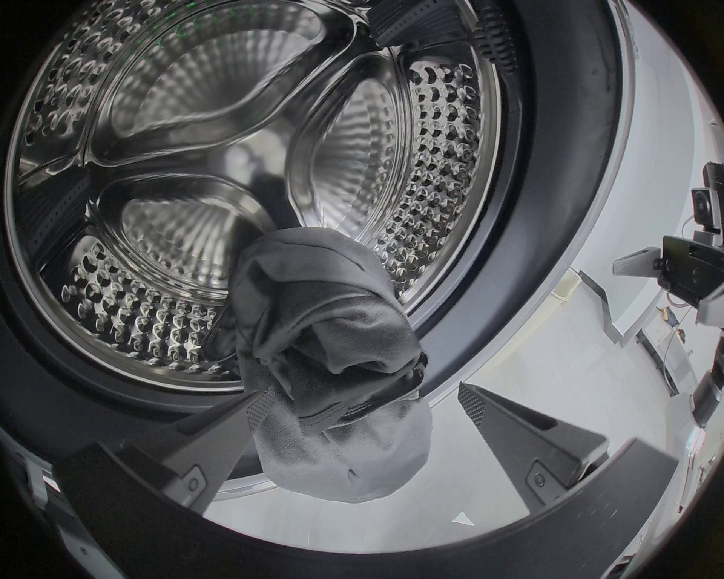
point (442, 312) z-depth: 7 inches
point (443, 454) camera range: 14 inches
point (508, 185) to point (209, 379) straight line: 11 inches
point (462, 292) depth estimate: 6 inches
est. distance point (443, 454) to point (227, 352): 20 inches
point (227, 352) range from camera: 6 inches
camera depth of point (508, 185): 4 inches
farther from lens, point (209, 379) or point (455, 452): point (455, 452)
